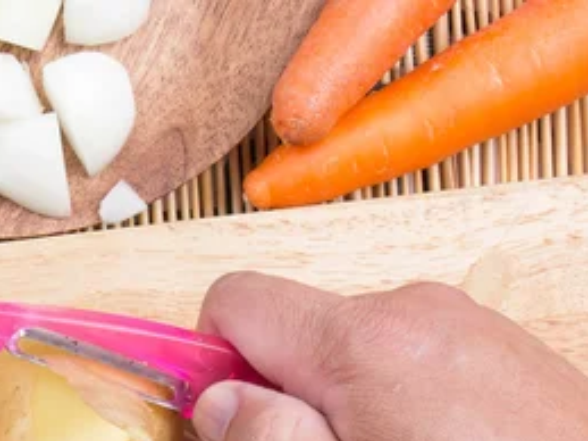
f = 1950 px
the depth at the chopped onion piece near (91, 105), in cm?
~76.9 cm.
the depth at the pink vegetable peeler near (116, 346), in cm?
~64.5 cm.
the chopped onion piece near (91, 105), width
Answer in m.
~0.030 m.
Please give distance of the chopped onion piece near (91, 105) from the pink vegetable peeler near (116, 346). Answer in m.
~0.160 m.
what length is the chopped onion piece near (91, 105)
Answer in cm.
~4.5 cm.
